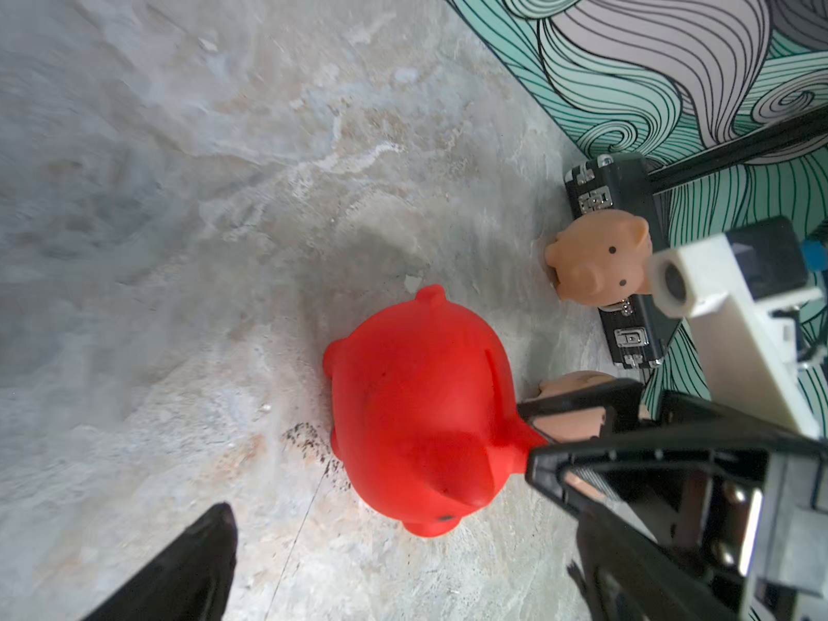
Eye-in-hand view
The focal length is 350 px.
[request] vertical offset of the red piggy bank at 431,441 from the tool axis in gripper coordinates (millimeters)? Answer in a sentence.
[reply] In the tool frame, the vertical correction needed to align with the red piggy bank at 431,441 is 31 millimeters down.
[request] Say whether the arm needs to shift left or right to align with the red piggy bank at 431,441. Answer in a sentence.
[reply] Measured against the claw, the red piggy bank at 431,441 lies right.
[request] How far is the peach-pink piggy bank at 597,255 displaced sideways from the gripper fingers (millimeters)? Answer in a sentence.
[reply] The lateral offset of the peach-pink piggy bank at 597,255 from the gripper fingertips is 215 millimeters to the right.
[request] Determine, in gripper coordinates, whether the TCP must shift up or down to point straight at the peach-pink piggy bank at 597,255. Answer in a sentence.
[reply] To aim directly at the peach-pink piggy bank at 597,255, the end effector must shift, in its own frame, down.
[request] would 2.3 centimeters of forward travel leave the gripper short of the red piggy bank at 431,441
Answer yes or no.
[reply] yes
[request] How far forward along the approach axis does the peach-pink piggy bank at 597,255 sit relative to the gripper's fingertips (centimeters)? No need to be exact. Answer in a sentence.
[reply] The peach-pink piggy bank at 597,255 lies ahead of the gripper tips, along the gripper axis, by 31 centimeters.
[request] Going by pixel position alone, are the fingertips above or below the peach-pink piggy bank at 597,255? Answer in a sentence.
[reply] In the camera image, the fingertips are below the peach-pink piggy bank at 597,255.
